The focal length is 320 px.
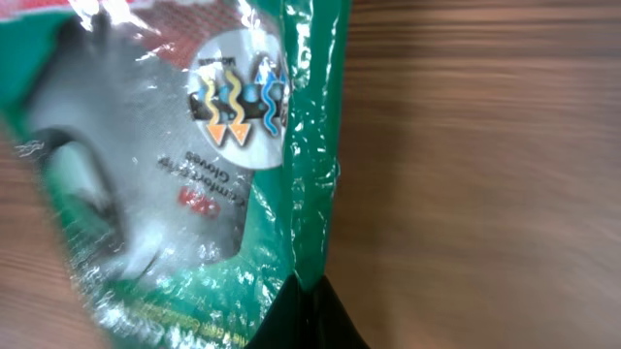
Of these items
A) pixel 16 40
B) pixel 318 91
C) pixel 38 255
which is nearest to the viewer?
pixel 318 91

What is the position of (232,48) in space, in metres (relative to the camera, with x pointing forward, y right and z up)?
(0.093, -0.022, 0.037)

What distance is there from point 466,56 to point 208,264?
113 mm

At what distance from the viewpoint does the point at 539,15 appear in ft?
0.245

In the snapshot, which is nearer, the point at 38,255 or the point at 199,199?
the point at 199,199

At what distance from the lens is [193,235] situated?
0.120m

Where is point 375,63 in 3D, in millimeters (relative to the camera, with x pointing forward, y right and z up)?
(89, 19, 31)

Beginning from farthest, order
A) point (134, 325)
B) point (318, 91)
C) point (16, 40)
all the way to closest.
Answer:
point (134, 325)
point (16, 40)
point (318, 91)

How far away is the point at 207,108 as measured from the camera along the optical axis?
101 mm

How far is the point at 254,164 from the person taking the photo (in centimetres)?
10.3

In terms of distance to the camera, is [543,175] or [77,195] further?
[77,195]

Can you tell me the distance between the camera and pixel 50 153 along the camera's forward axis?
0.412 ft

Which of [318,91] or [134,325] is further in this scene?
[134,325]

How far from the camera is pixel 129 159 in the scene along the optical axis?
117 millimetres

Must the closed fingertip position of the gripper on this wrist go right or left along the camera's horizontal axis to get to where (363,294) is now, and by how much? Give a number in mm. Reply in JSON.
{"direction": "right", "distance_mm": 23}

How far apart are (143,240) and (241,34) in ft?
0.300

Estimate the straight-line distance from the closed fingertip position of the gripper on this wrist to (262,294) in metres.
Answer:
0.034

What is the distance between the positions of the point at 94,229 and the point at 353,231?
110 millimetres

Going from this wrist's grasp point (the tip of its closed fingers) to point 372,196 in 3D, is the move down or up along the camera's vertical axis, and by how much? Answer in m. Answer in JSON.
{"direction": "up", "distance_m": 0.027}

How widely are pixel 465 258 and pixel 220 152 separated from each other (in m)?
0.092

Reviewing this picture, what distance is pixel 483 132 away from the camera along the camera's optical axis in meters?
0.090

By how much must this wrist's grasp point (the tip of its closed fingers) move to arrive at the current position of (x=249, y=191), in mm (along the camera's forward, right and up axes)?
(13, -19, 29)

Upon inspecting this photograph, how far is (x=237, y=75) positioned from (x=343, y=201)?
2.16 inches

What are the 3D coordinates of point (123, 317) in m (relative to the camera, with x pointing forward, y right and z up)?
(0.152, -0.089, -0.070)

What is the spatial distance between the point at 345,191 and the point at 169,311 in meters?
0.098

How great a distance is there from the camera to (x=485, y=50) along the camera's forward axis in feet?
0.265

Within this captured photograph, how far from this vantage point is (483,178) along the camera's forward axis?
9.6 cm
